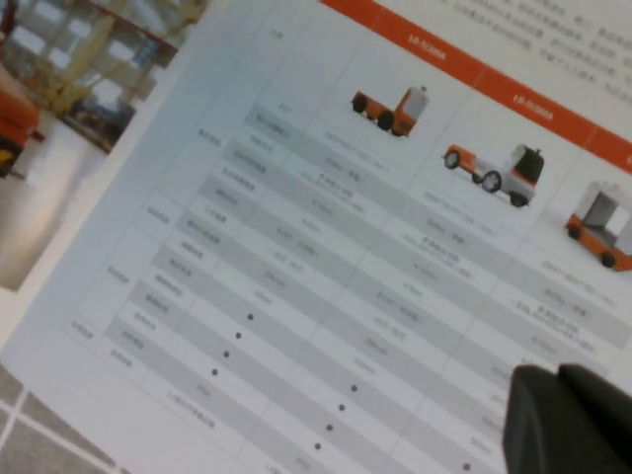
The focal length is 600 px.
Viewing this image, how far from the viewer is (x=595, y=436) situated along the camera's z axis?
0.288 feet

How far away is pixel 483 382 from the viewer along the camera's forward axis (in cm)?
21.0

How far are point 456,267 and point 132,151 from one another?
5.38 inches

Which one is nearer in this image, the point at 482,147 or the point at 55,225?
the point at 482,147

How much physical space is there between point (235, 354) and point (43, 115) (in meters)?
0.132

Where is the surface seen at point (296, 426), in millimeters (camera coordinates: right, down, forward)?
(-6, 64, 218)

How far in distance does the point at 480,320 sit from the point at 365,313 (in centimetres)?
4.1

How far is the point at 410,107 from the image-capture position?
0.755 ft

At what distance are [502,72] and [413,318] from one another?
3.88 inches

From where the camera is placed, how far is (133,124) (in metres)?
0.247

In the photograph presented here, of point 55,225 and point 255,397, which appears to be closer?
point 255,397

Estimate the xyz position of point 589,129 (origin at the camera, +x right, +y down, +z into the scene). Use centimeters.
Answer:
(10.0, -4.4, 21.9)

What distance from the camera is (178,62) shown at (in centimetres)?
24.8

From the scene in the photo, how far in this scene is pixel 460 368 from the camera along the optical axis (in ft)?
0.696

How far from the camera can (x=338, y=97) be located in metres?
0.235

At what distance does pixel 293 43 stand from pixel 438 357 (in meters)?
0.135

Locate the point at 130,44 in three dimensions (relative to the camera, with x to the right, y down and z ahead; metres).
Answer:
(-0.077, -0.086, 0.254)

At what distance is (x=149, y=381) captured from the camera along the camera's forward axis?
0.753 feet

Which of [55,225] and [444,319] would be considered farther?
[55,225]

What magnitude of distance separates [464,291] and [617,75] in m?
0.097

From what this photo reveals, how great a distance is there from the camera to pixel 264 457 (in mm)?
219
